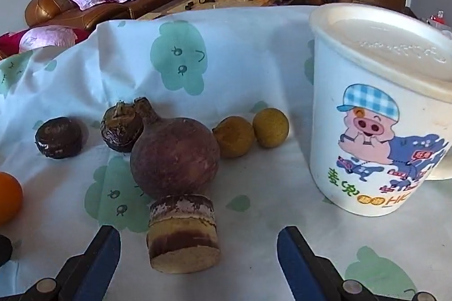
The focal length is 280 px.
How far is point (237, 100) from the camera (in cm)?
20.9
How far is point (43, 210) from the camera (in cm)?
17.0
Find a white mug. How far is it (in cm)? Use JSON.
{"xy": [397, 88], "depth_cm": 7.8}
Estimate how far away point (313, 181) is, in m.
0.163
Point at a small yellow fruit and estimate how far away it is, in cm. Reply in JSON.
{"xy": [270, 123], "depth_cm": 17.6}
